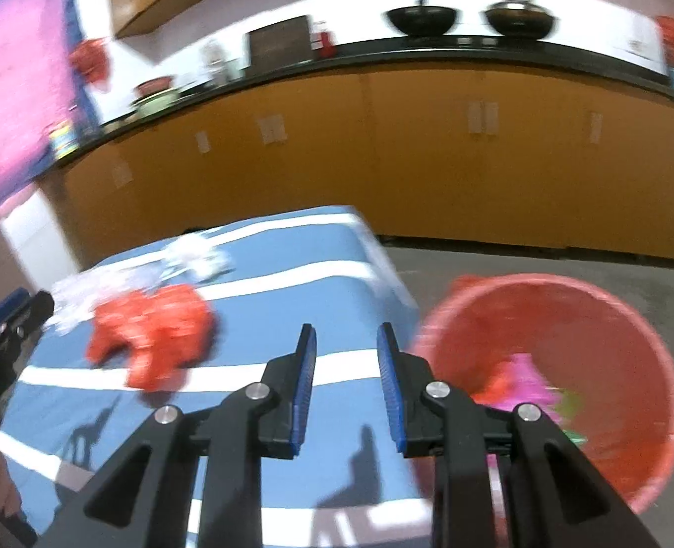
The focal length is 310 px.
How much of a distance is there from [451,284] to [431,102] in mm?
630

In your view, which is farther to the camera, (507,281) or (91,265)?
(91,265)

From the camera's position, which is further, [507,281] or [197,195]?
[197,195]

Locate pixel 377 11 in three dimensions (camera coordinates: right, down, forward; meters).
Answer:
(0.186, -1.266, 1.061)

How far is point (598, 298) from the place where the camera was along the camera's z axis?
0.800ft

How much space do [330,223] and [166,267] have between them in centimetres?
27.3

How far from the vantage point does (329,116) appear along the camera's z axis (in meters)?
0.98

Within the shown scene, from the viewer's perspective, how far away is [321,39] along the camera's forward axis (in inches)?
46.67

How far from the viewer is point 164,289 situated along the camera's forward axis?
10.93 inches

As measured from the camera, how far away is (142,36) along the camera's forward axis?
137.0cm

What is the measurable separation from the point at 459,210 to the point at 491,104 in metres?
0.41

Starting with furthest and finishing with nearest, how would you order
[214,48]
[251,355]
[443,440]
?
[214,48] > [251,355] > [443,440]

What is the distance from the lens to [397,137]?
3.105ft

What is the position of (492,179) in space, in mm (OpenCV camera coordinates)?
(533, -320, 912)

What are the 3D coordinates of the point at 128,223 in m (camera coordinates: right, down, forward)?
(-1.047, -0.237, 1.254)

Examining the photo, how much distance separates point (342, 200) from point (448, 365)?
984 mm

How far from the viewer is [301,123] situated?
40.44 inches

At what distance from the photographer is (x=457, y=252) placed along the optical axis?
3.822 feet

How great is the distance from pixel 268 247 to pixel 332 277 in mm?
126

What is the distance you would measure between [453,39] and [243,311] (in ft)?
4.06

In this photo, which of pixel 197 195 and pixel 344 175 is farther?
pixel 197 195

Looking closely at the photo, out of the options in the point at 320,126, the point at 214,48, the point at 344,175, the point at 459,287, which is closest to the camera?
the point at 459,287

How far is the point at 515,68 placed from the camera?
0.65 metres
